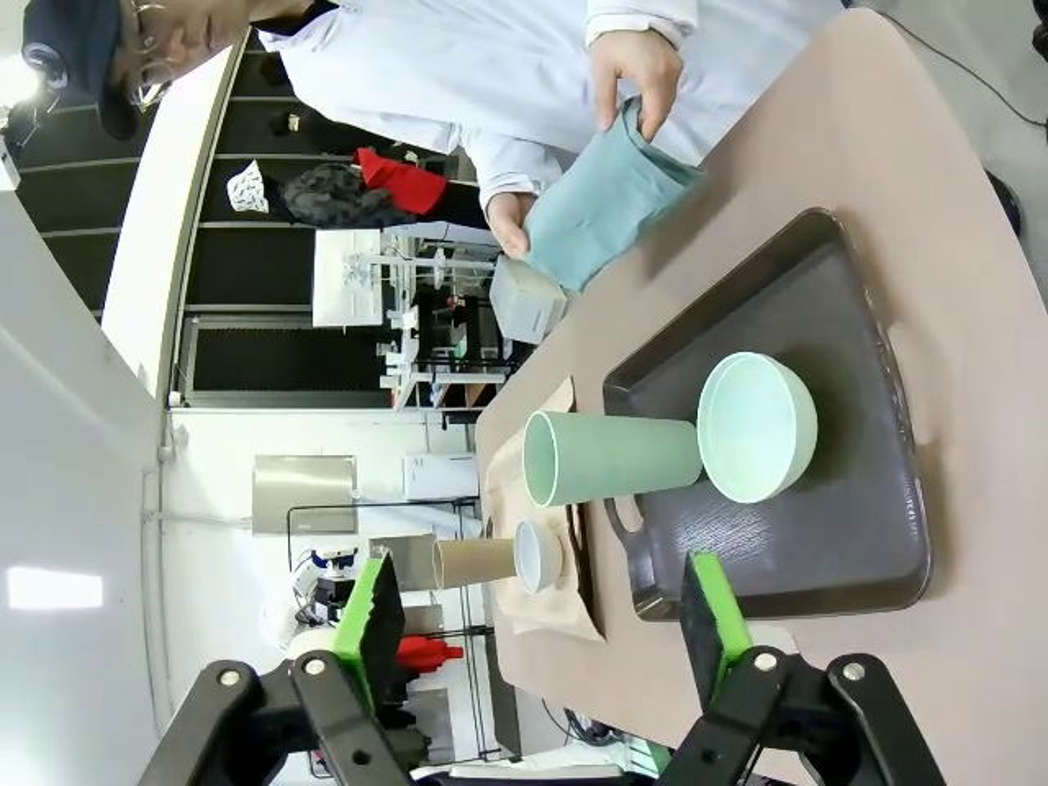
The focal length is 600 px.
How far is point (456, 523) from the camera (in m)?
4.646
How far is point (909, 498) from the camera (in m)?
0.338
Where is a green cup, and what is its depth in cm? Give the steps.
Position in the image: (606, 457)
Edge pixels: (612, 416), (612, 496)
Span in pixels = 496 - 416 = 80 px
Physical span ~ 7.1 cm
Distance from the camera = focal length * physical span / span in pixels = 600 * 7.1 / 80 = 53.2 cm
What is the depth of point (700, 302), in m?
0.520
